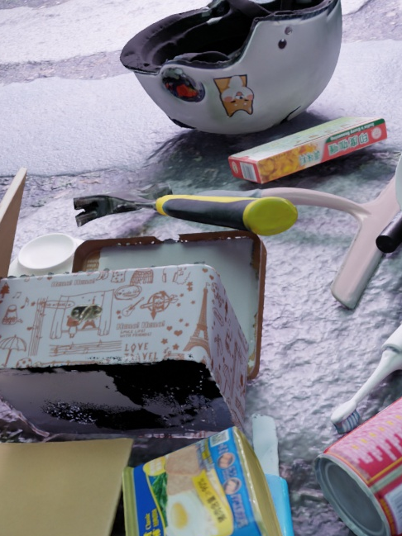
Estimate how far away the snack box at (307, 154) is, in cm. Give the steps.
Opposite edges: (233, 174), (384, 121)
True size ≈ 17.7 cm
Size in the image = √((384 − 233)² + (174 − 121)²) = 160 px
Focal length ≈ 760 px
Distance from the camera = focal length × true size ÷ size in the image = 760 × 17.7 ÷ 160 = 84.1 cm
